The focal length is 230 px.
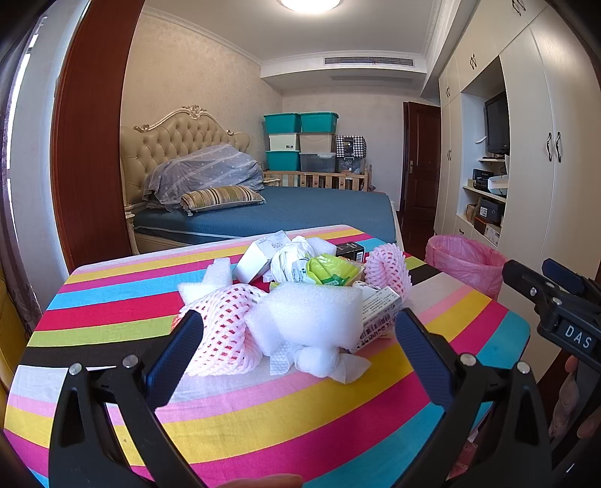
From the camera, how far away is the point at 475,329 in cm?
25.1

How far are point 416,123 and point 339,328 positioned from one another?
4.27 m

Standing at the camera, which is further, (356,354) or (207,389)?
(356,354)

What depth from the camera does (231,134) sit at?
2.78m

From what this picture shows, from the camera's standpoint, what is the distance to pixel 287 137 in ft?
11.42

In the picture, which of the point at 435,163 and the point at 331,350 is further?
the point at 435,163

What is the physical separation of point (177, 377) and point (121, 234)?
2.663ft

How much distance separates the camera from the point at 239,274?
1.206 ft

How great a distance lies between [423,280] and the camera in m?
0.39

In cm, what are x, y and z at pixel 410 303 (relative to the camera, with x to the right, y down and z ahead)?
(17.2, 8.8, 32.5)

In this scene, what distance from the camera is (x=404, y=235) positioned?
9.926 ft

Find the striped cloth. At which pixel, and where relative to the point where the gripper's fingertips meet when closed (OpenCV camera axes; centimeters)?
[263,413], offset (-3.2, 11.4, 3.6)

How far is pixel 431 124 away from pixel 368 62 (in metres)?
1.52

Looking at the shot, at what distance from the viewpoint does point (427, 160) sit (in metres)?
3.38

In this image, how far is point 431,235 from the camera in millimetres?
3034

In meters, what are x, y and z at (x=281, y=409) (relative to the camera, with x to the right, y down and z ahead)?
(-0.017, 0.147, 0.171)

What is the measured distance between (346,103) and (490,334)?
4.52m

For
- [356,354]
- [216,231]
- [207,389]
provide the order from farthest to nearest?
[216,231]
[356,354]
[207,389]
